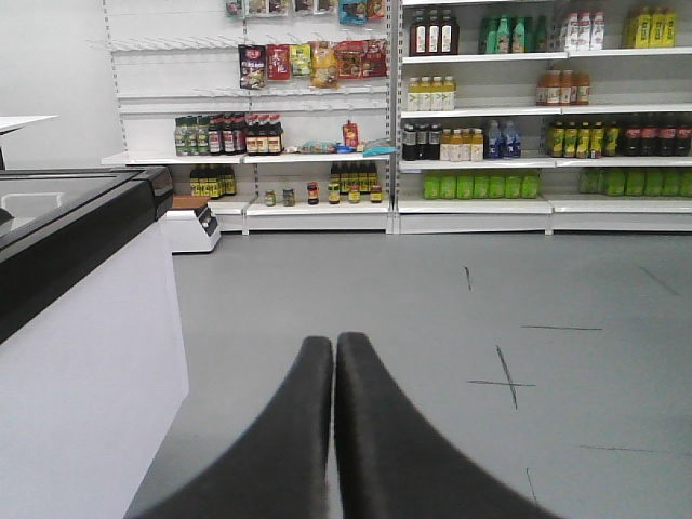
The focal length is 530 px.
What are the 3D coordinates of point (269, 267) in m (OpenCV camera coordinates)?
(-0.328, 0.153, 2.754)

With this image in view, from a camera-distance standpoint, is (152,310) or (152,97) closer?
(152,310)

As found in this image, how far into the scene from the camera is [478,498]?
0.072 m

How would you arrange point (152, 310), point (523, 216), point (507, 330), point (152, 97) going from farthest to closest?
point (152, 97) > point (523, 216) > point (507, 330) > point (152, 310)

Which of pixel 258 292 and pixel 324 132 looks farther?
pixel 324 132

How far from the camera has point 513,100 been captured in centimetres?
328.6

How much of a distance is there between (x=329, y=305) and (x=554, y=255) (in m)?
1.284

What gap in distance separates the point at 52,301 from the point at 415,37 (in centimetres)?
273.4

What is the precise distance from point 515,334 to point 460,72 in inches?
72.46

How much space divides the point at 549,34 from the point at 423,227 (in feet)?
4.398

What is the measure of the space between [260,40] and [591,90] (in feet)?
6.672

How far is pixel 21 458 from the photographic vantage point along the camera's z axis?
23.63 inches

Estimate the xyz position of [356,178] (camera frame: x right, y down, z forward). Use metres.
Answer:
(0.146, -0.376, 3.383)

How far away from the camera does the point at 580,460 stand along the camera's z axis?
139.5 cm

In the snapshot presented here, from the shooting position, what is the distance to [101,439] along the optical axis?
0.782 meters

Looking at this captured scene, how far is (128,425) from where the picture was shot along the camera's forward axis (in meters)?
0.874

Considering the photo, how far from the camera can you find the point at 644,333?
6.583ft

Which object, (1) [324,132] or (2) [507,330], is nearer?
(2) [507,330]

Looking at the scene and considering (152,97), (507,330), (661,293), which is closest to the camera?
(507,330)

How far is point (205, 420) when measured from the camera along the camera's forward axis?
1.595m

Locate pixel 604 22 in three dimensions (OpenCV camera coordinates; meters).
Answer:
(1.550, -1.236, 3.072)

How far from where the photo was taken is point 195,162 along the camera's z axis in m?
3.306

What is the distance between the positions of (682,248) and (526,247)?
0.798 metres
